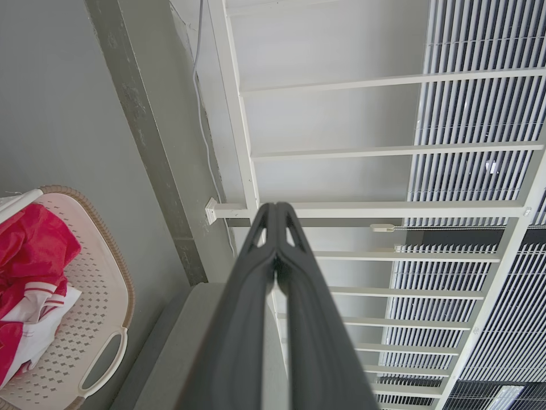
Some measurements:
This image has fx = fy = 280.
Of point column 394, row 258 and point column 117, row 65, which has the smaller depth?
point column 117, row 65
If I drew a straight line from point column 28, row 33 to point column 28, row 247, how long would it be (cm)? Roughly is fine.
36 cm
Please tell me the depth of point column 28, row 33 as seen from the camera. [cm] Roughly is fine.
43 cm
How far into the scene is point column 400, row 56, counting from the camera (cm)? Roughly is fine.
85 cm
Does point column 27, row 246 sit beyond the 60 cm mark from the camera? (Y/N)
N
